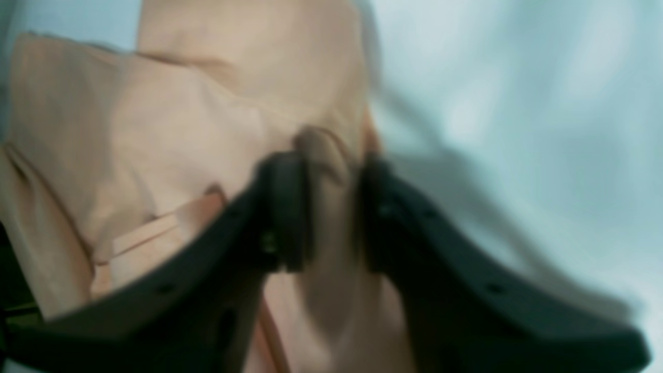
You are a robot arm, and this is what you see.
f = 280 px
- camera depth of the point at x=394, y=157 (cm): 12
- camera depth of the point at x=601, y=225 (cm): 9
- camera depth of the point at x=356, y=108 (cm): 11
